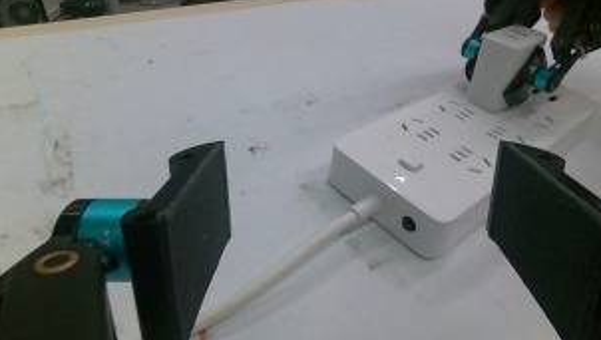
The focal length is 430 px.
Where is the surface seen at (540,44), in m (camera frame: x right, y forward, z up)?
(0.166, 0.288, 0.087)

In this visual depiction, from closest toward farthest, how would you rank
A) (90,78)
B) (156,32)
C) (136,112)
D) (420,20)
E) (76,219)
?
(76,219)
(136,112)
(90,78)
(156,32)
(420,20)

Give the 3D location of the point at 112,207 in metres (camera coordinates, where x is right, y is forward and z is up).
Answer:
(-0.036, 0.084, -0.007)

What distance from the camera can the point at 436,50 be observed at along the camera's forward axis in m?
0.45

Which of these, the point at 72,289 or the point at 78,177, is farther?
the point at 78,177

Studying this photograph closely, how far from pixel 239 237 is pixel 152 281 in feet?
0.54

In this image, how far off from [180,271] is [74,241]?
0.063 ft

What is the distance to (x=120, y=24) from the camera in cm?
44.5

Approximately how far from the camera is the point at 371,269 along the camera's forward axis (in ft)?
0.75

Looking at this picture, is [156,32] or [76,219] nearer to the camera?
[76,219]

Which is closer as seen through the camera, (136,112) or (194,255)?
(194,255)

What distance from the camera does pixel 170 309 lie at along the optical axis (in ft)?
0.25

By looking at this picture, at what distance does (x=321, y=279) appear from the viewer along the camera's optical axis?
0.22 m

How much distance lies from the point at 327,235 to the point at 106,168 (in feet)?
0.49

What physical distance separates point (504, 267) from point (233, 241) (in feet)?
0.49

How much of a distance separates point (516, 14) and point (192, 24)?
0.31 m

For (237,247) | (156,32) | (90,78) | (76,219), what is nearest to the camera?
(76,219)

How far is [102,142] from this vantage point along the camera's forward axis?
0.973 ft

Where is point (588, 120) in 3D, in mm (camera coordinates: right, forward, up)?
(217, 313, 37)

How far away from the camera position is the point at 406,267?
229 mm

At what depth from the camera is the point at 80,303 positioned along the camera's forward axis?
0.195 feet

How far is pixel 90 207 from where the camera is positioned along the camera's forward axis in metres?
0.09

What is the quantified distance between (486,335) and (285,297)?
98mm
